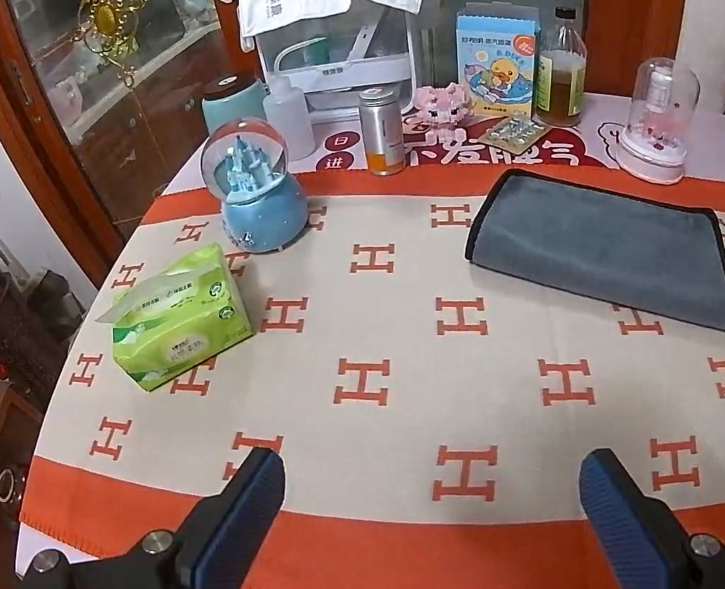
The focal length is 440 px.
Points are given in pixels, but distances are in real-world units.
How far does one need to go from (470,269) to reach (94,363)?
0.446 m

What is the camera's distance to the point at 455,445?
0.313 meters

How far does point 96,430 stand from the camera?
38.4 cm

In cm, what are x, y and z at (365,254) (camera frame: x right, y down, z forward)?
(0.3, -4.3, 47.1)

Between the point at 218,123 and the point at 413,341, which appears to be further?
the point at 218,123

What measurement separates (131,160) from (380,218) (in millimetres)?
1045

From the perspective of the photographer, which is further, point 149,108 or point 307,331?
point 149,108

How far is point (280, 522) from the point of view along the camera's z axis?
29.6 cm

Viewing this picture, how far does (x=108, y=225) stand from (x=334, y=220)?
1.038 m

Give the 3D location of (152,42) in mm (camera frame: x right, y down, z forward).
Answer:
(-626, -726, 994)

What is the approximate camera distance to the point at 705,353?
313 millimetres

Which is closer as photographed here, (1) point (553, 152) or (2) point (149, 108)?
(1) point (553, 152)

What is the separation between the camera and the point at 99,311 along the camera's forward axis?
0.507 meters

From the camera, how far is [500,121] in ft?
2.042

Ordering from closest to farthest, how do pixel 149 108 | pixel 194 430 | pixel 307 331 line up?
pixel 194 430
pixel 307 331
pixel 149 108

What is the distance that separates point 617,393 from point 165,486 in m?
0.399

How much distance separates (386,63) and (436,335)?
45.4cm

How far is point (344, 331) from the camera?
405mm

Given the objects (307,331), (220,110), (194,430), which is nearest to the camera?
(194,430)

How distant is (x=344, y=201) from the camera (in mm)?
544

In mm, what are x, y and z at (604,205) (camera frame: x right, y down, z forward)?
(282, -113, 453)

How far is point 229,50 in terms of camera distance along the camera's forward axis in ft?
2.430

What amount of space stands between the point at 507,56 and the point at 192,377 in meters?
0.608
